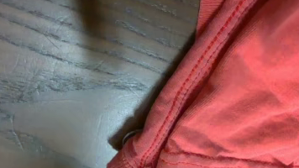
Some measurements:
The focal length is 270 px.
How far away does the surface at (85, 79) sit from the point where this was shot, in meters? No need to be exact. 0.14 m
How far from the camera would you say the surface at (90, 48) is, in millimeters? 135 mm
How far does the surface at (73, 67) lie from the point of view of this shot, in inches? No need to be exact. 5 in
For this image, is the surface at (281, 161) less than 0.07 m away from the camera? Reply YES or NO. NO
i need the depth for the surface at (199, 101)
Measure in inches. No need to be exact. 5 in
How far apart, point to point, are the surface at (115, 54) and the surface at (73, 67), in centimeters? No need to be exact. 2 cm
